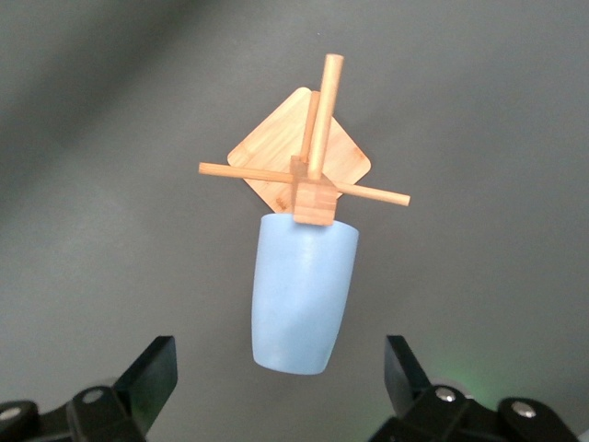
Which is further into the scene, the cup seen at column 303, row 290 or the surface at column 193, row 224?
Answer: The surface at column 193, row 224.
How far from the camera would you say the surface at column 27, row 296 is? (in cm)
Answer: 58.3 centimeters.
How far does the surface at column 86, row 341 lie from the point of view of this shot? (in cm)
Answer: 60.5 centimeters.
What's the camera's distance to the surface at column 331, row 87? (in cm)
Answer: 21.1 centimeters.
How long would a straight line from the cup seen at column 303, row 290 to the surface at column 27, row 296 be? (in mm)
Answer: 571 millimeters.
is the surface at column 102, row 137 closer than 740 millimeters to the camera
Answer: Yes.
